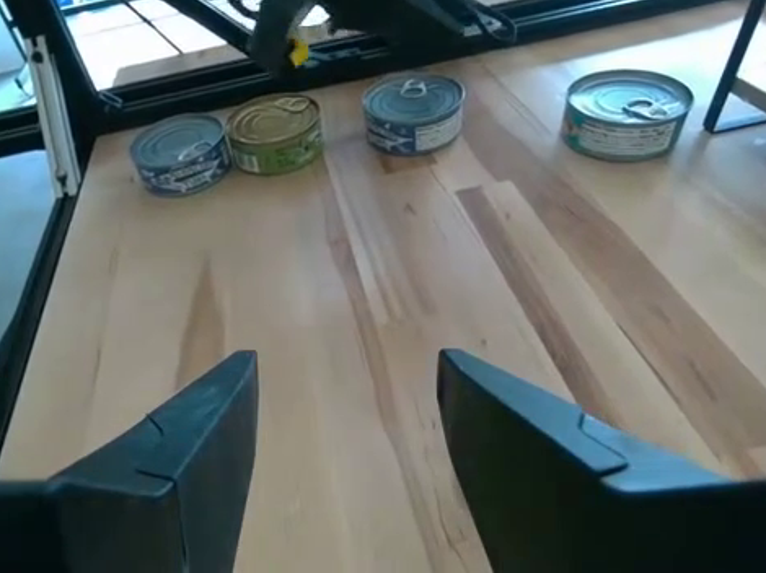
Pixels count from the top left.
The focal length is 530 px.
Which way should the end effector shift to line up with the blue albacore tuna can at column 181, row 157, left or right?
left
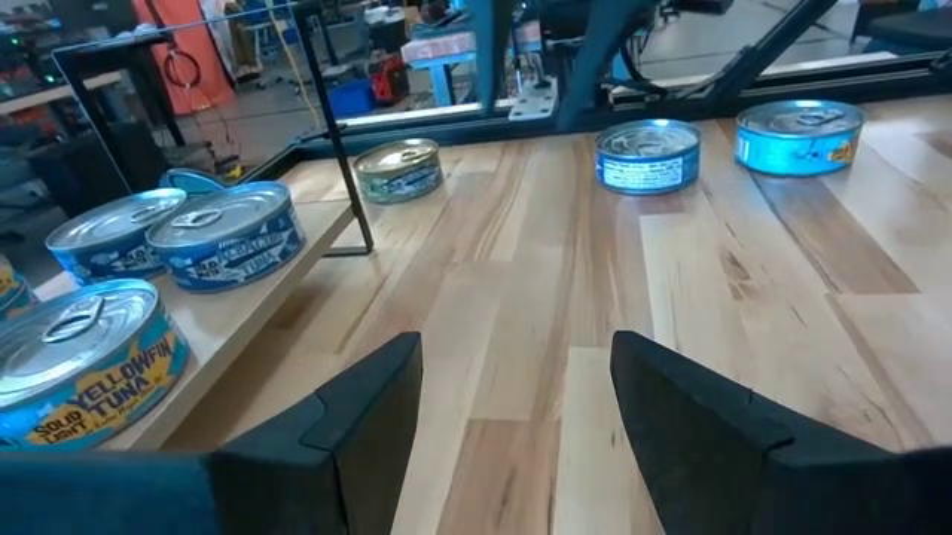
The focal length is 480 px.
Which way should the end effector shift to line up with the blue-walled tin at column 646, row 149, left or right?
right
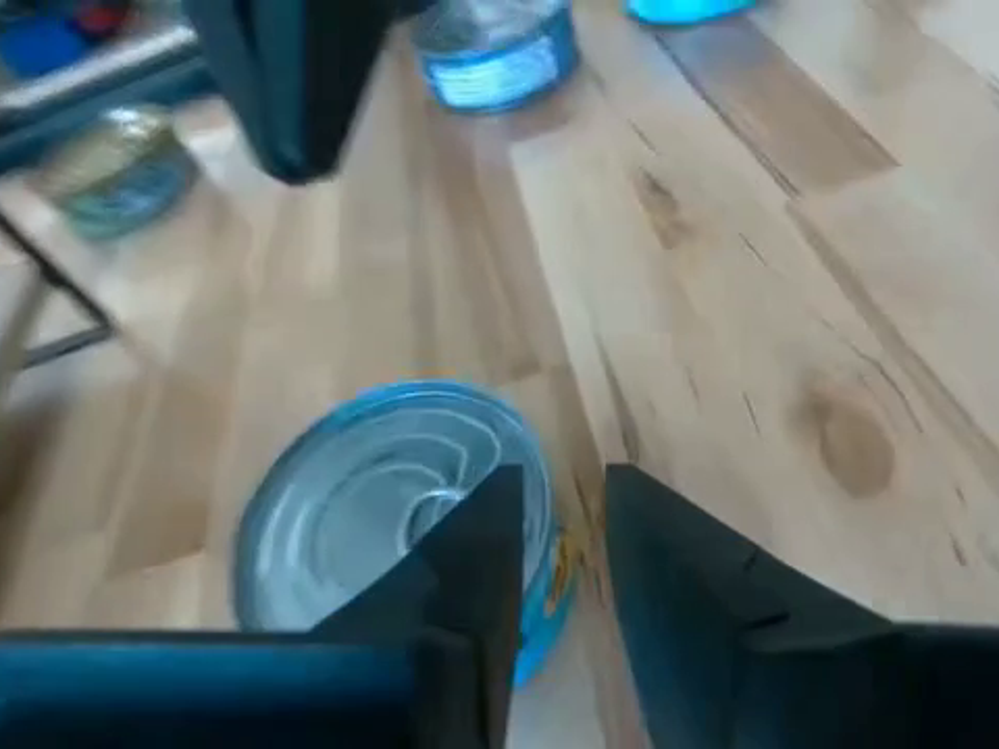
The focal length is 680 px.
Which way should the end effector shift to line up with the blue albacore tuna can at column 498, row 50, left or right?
left
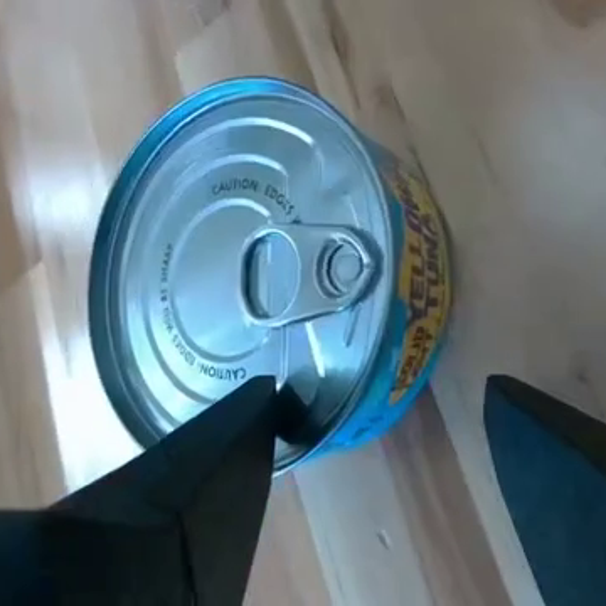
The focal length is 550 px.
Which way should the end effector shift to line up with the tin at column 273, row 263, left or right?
left
